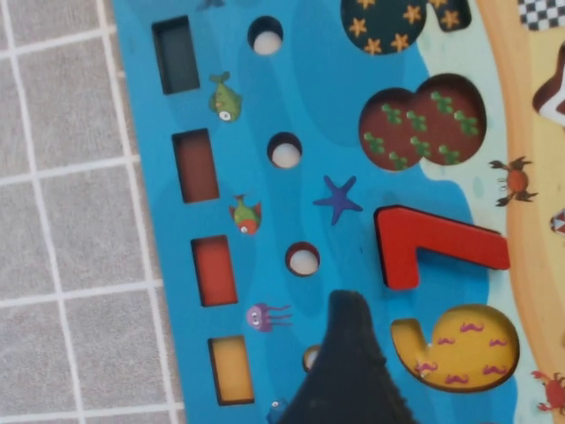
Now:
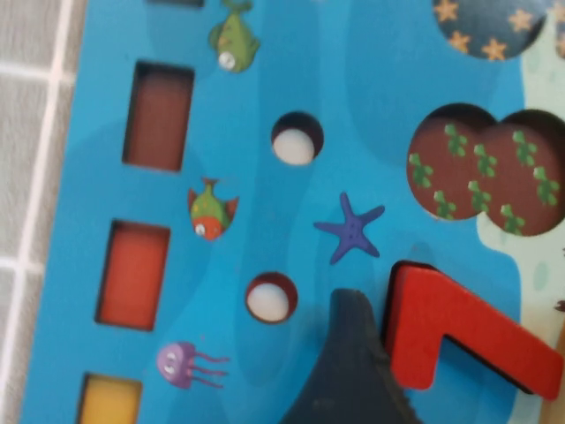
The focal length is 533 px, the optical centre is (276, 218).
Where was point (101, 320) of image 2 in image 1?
[205, 304]
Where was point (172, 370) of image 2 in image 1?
[258, 322]
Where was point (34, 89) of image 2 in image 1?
[119, 172]
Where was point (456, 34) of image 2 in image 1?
[370, 40]
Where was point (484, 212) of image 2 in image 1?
[424, 157]
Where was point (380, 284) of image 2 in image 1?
[369, 228]
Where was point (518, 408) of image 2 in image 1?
[492, 280]
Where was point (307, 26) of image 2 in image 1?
[267, 75]
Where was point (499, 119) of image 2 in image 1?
[414, 91]
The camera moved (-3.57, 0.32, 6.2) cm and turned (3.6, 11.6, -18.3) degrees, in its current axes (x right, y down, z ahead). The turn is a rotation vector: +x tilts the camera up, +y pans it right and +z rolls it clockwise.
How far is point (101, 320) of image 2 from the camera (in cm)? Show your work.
Same point in image 1: (205, 304)
Lens distortion: small
Corrected for the turn = (205, 304) rotated by (-3.6, -11.6, 18.3) degrees = (60, 298)
Shift in x = 60 - 101 = -41 px
Pixels from centre = 60 - 276 = -216 px
Depth = (focal length × move right - pixels from centre × move ahead) / shift = (533 × (-3.57) - (-216) × 6.2) / (-41) = (-1902.81 - (-1339.2)) / (-41) = -563.61 / (-41) = 13.7 cm
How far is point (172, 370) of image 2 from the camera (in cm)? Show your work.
Same point in image 1: (258, 322)
Lens distortion: small
Corrected for the turn = (258, 322) rotated by (-3.6, -11.6, 18.3) degrees = (109, 332)
Shift in x = 109 - 172 = -63 px
Pixels from centre = 109 - 276 = -167 px
Depth = (focal length × move right - pixels from centre × move ahead) / shift = (533 × (-3.57) - (-167) × 6.2) / (-63) = (-1902.81 - (-1035.4)) / (-63) = -867.41 / (-63) = 13.8 cm
